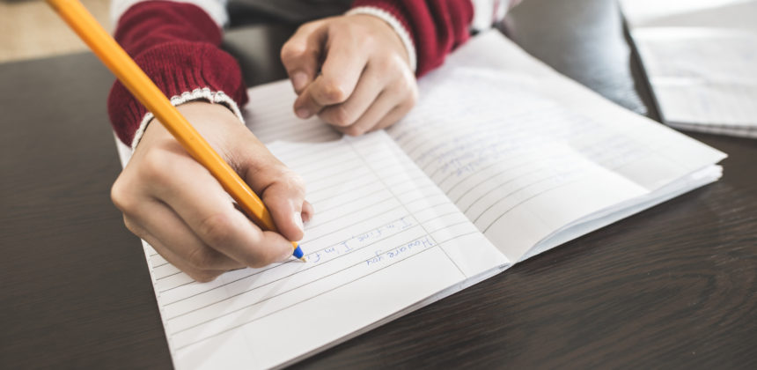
Where along the depth axis is the white sleeve trim near column 186, row 99, counting from the camera? Report lengths in centimeters. -> 25.7
I'd like the distance from the camera to the ribbed sweater cuff near column 176, row 80. Report lengths in centimeters. -> 26.7
